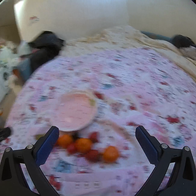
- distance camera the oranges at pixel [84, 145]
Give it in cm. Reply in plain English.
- About 21.0 cm from the camera.
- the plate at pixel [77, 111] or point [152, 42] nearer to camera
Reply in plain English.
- Should be the plate at pixel [77, 111].
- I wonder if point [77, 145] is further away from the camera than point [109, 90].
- No.
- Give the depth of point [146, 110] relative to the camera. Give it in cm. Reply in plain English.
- The camera is 28.7 cm from point [146, 110].
